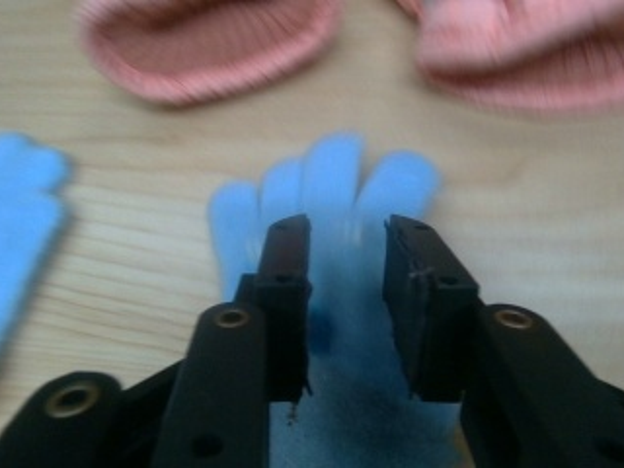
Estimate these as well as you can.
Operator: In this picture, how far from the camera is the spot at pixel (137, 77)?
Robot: 161 millimeters
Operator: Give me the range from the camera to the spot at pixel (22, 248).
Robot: 141 millimeters
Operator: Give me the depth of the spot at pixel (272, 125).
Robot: 171 millimeters
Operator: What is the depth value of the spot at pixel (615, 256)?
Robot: 131 millimeters
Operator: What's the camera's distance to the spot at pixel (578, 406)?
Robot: 52 millimeters
